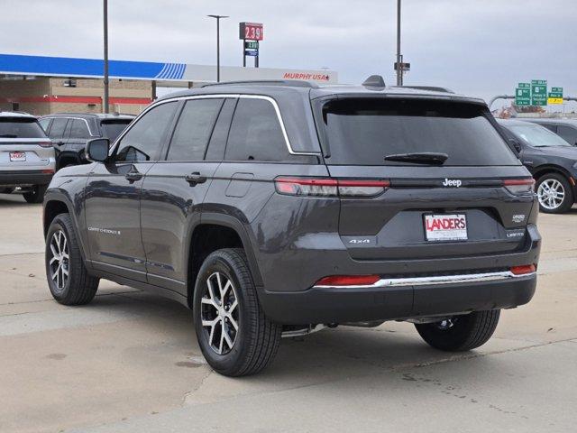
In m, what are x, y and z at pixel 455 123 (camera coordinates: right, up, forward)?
(1.02, 0.57, 5.91)

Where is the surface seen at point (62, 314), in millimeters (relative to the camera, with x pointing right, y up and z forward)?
(-1803, -781, 7719)

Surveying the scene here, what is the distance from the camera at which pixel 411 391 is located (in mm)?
5594

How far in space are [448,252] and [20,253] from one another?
7221 millimetres

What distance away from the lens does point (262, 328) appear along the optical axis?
5.56m

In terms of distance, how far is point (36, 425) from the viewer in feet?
16.1

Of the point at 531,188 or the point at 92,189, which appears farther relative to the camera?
the point at 92,189

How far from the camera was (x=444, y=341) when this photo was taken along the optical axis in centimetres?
668

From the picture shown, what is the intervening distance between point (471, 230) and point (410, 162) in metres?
0.55

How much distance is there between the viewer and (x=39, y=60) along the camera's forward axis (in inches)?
2205

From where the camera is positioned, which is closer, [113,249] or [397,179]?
[397,179]

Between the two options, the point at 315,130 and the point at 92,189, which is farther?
the point at 92,189

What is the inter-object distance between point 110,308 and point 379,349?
247 cm

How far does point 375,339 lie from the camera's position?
705 centimetres

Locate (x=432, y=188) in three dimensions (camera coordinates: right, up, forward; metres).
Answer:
(0.82, 0.16, 5.49)

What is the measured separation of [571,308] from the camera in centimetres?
834

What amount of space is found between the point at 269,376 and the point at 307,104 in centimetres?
166

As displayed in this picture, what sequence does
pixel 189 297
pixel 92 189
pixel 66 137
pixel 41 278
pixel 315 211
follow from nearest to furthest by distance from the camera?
pixel 315 211
pixel 189 297
pixel 92 189
pixel 41 278
pixel 66 137

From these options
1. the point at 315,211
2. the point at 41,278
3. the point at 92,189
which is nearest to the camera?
the point at 315,211

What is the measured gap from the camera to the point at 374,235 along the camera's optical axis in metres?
5.34

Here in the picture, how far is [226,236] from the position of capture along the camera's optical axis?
6059 millimetres

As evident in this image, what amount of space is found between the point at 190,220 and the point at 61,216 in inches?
92.5

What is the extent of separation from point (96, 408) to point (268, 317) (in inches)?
41.7
